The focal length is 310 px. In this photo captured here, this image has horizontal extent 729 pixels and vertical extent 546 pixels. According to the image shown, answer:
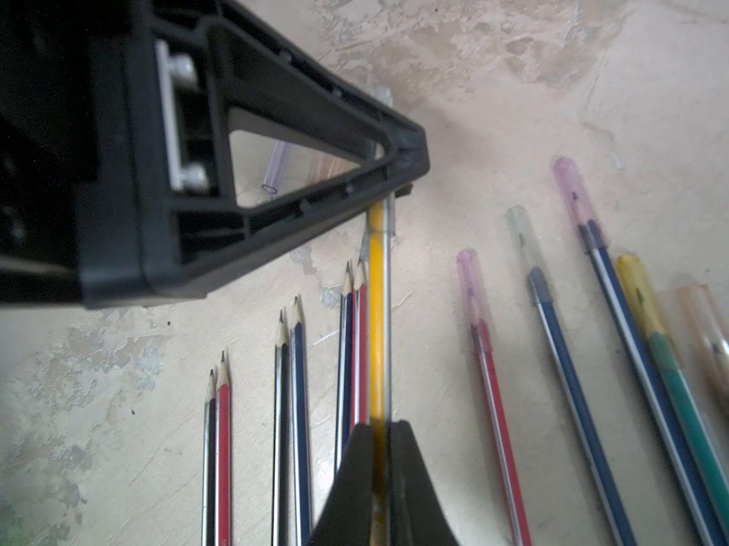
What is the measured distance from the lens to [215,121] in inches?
3.00

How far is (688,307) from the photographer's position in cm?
12.1

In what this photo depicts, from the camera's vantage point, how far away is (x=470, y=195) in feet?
0.554

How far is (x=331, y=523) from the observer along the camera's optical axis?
0.061m

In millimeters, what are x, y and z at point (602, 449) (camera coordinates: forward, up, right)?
(119, -67, 97)

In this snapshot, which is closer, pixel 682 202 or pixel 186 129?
pixel 186 129

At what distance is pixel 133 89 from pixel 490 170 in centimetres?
15.8

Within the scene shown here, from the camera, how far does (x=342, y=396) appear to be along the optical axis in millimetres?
158

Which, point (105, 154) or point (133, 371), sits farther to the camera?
point (133, 371)

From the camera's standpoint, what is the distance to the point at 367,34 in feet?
0.736

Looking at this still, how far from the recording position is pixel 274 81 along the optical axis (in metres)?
0.089

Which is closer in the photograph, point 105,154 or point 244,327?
point 105,154

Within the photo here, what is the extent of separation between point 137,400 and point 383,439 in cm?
19.4

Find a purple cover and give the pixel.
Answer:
(275,169)

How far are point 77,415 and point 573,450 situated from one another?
299 mm

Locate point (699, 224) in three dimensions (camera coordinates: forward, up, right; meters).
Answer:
(0.131, 0.020, 0.153)

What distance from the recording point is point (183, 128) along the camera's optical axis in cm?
7.3

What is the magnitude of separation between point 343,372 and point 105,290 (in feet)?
0.383
